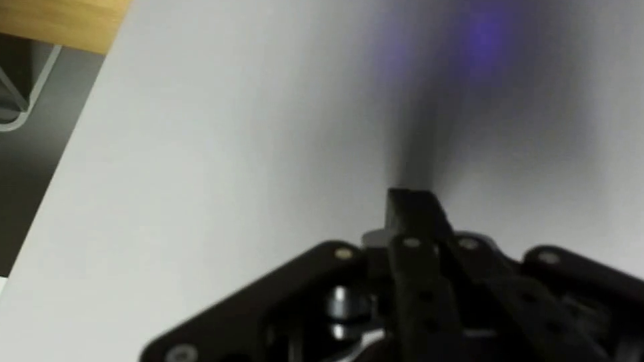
the spot at pixel (473, 350) camera depth - 91 millimeters
z offset the spot at pixel (382, 255) from the spot at pixel (395, 297) - 30 millimeters
the spot at pixel (461, 247) camera distance - 127 millimeters
measured depth of the spot at pixel (519, 318) - 92 millimeters
distance from camera to the spot at pixel (512, 288) - 101 millimeters
the spot at pixel (595, 314) z distance from camera - 110 millimeters
